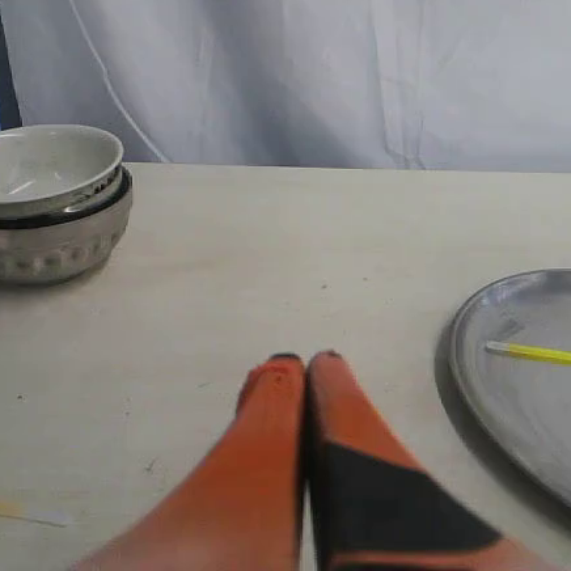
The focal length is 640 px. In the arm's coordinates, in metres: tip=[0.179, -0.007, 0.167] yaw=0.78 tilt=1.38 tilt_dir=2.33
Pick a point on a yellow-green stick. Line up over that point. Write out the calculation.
Yellow-green stick: at (523, 351)
Where the gripper would land: below the image
Offset right in the image: about 0.172 m
Offset up in the image: about 0.249 m
Image right, in the arm's axes = (cos(yaw), sin(yaw)) = (cos(0.78), sin(0.78)) = (0.711, 0.703)
Image up, in the arm's axes = (-sin(yaw), cos(yaw)) = (-0.703, 0.711)
Move = offset right * image right + offset up * image up = 0.172 * (0.711, 0.703) + 0.249 * (-0.703, 0.711) = (-0.053, 0.298) m
Target = tip + move = (0.179, -0.007) + (-0.053, 0.298) = (0.126, 0.291) m
Length of the move = sqrt((-0.053)^2 + 0.298^2) = 0.303 m
Lined up before moving (within 0.02 m)? 0.303 >= 0.02, so no
